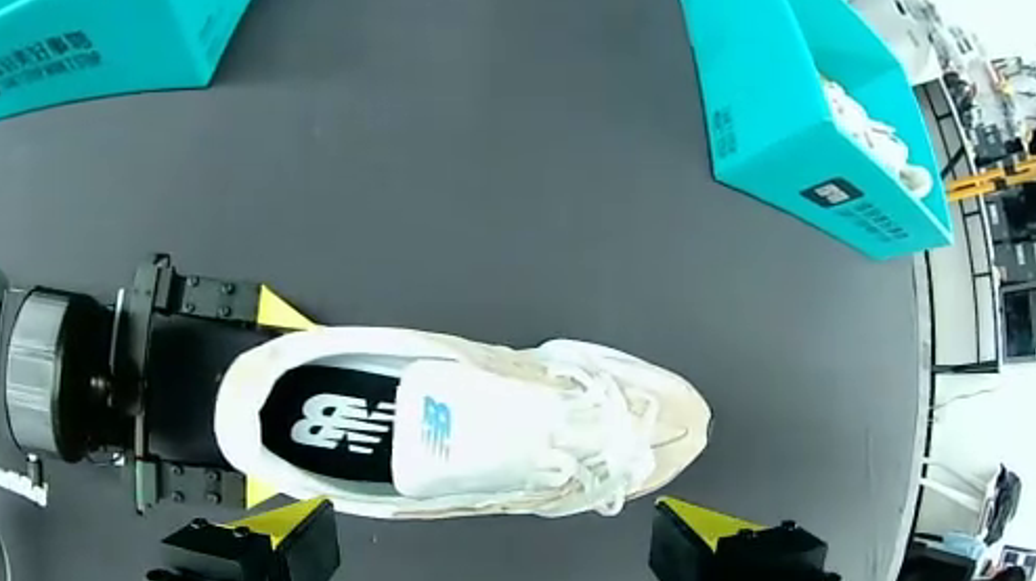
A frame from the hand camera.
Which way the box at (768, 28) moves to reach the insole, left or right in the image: left.
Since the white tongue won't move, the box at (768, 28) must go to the left in the image to meet it.
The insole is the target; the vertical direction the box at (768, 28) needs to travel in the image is down.
